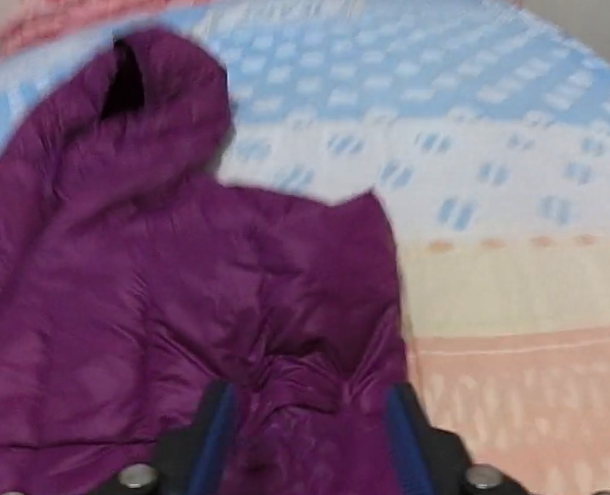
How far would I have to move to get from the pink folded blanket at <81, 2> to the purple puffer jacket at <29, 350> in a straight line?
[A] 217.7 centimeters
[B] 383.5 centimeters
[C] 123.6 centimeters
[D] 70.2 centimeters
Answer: C
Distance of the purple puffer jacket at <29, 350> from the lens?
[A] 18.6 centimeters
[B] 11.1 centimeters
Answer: A
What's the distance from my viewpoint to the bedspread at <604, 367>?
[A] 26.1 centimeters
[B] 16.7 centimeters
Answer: B
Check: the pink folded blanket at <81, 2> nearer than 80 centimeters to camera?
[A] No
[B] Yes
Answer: A
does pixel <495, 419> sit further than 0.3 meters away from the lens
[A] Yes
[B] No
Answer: B
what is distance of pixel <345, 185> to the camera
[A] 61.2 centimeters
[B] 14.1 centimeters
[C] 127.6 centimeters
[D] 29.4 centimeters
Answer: D
